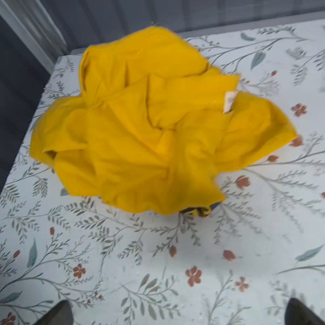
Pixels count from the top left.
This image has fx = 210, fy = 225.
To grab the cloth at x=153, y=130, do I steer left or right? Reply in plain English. From the hand's current position, the cloth at x=153, y=130 is to the left.
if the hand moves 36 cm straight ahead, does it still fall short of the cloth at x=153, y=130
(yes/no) No.
